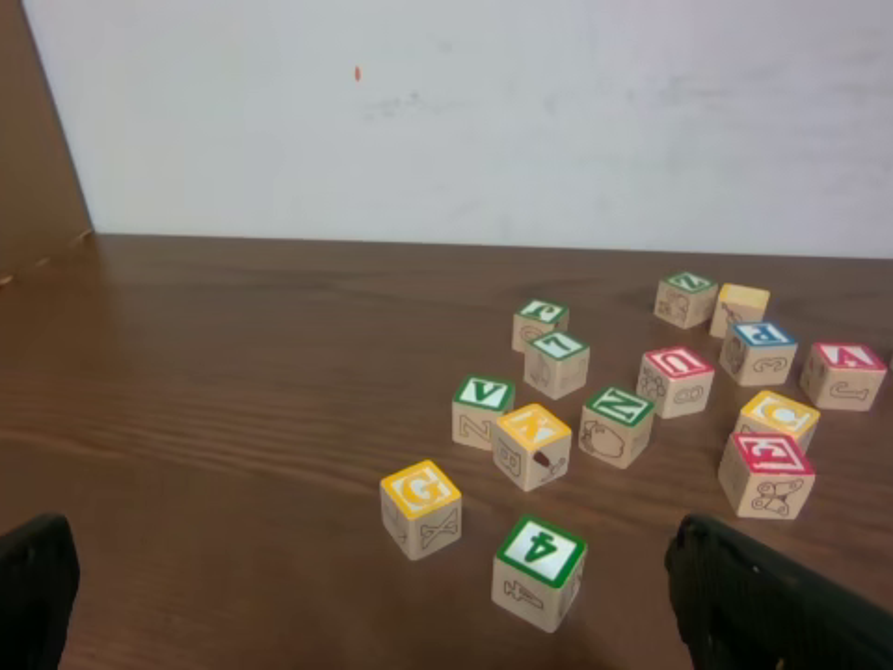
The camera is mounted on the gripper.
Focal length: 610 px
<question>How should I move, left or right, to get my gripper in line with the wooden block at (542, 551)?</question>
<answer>Right.</answer>
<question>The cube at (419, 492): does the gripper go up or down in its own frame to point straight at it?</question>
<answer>Down.</answer>
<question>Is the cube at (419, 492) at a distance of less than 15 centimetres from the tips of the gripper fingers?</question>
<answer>No.</answer>
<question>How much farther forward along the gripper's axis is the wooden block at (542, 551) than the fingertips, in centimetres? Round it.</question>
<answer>About 12 centimetres.</answer>
